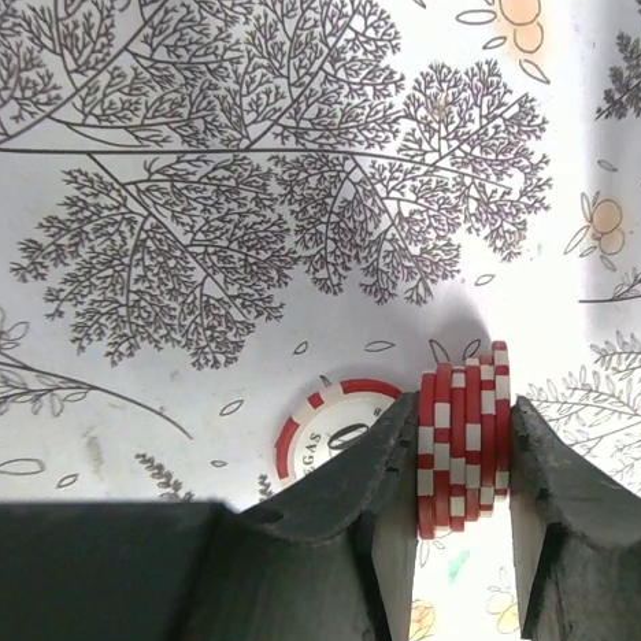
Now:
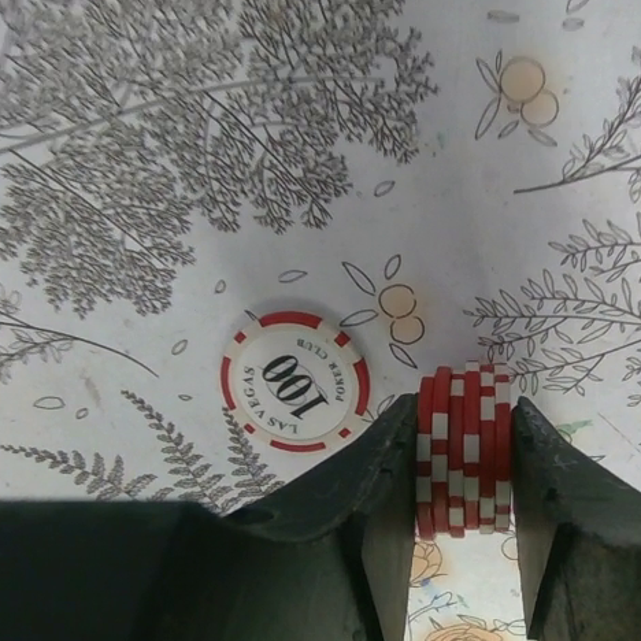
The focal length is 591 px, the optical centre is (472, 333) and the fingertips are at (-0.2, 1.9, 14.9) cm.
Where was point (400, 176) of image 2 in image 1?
[500, 271]
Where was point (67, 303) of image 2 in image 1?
[99, 345]
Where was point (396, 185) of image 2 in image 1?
[495, 279]
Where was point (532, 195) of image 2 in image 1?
[589, 305]
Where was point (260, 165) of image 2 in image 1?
[382, 236]
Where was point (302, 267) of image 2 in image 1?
[391, 339]
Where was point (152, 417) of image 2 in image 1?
[168, 485]
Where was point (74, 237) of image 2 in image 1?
[139, 270]
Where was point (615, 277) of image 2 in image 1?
[625, 377]
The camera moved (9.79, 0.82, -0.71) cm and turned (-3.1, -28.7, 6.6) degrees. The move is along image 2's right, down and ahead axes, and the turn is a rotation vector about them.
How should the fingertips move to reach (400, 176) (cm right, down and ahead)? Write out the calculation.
Same point in image 1: (500, 271)
Lens distortion: small
Without the rotation = (500, 271) rotated by (3.1, 28.7, -6.6) degrees = (822, 202)
Disparity in x = 822 - 400 = 422 px
Pixels from centre = 822 - 472 = 350 px
Depth = (focal length * move right - pixels from centre * move ahead) / disparity = (591 * 9.79 - 350 * (-0.71)) / 422 = (5785.89 - (-248.5)) / 422 = 6034.39 / 422 = 14.3 cm
Right of the camera = (x - centre x) * depth / focal length = (400 - 472) * 14.3 / 591 = -1.7 cm
Down from the camera = (y - centre y) * depth / focal length = (176 - 333) * 14.3 / 591 = -3.8 cm
From the fingertips = (right, down, depth) - fingertips = (-1.7, -3.8, 14.3) - (-0.2, 1.9, 14.9) = (-1.5, -5.7, -0.6) cm
Is that point where the fingertips would close? no
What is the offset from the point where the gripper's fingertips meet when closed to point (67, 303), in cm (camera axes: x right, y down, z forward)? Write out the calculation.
Same point in image 1: (99, 345)
Lens distortion: small
Without the rotation = (99, 345) rotated by (3.1, 28.7, -6.6) degrees = (436, 334)
Disparity in x = 436 - 67 = 369 px
Pixels from centre = 436 - 472 = -36 px
Depth = (focal length * move right - pixels from centre * move ahead) / disparity = (591 * 9.79 - (-36) * (-0.71)) / 369 = (5785.89 - 25.56) / 369 = 5760.33 / 369 = 15.6 cm
Right of the camera = (x - centre x) * depth / focal length = (67 - 472) * 15.6 / 591 = -10.7 cm
Down from the camera = (y - centre y) * depth / focal length = (303 - 333) * 15.6 / 591 = -0.8 cm
From the fingertips = (right, down, depth) - fingertips = (-10.7, -0.8, 15.6) - (-0.2, 1.9, 14.9) = (-10.5, -2.7, 0.7) cm
Is that point where the fingertips would close? no
